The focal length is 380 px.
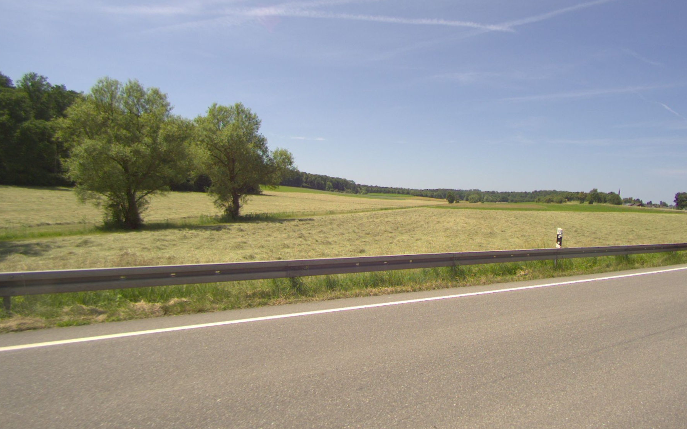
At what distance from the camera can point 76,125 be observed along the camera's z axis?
3151cm

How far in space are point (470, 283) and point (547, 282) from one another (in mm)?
1954

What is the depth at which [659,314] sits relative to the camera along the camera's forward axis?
5821mm

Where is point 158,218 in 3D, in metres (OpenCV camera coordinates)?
(-19.57, 0.39, 40.86)

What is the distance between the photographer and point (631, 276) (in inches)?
381

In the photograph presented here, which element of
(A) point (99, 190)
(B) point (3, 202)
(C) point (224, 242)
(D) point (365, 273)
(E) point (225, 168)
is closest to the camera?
(D) point (365, 273)

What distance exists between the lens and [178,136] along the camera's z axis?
3457 centimetres

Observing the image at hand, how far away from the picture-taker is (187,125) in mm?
32989

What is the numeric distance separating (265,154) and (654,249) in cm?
4513

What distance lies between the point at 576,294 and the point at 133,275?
25.7ft

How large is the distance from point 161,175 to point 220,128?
11.4 metres

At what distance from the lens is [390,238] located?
31.4 m

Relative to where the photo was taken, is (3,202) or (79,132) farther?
(3,202)

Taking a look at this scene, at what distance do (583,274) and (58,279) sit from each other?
11202 millimetres

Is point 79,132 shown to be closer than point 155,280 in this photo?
No

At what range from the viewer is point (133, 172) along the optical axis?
1355 inches

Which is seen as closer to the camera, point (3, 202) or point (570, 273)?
point (570, 273)

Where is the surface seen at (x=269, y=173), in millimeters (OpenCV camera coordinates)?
(-10074, -5452, 52251)

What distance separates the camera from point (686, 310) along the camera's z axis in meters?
6.04

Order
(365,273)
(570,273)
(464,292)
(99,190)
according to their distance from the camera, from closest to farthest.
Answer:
1. (464,292)
2. (365,273)
3. (570,273)
4. (99,190)

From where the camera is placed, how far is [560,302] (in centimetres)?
653

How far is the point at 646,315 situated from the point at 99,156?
34968 millimetres

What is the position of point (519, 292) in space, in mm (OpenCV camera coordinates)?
(3492, 1486, 7401)
